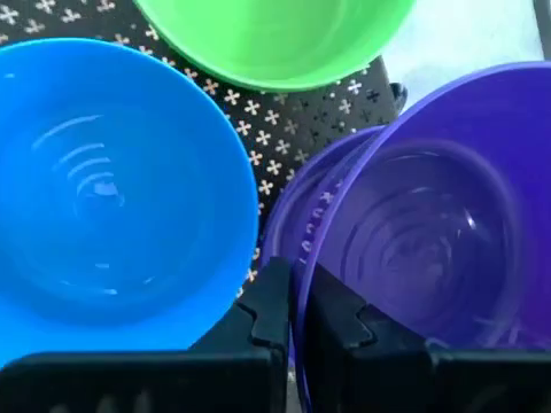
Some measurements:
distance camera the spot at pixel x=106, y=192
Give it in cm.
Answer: 16.9 cm.
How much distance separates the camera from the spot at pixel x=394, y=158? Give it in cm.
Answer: 12.9 cm.
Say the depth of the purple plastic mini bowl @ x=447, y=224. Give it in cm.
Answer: 14.1 cm.
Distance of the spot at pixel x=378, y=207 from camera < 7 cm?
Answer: No.
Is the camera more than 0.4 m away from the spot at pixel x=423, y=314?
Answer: No.
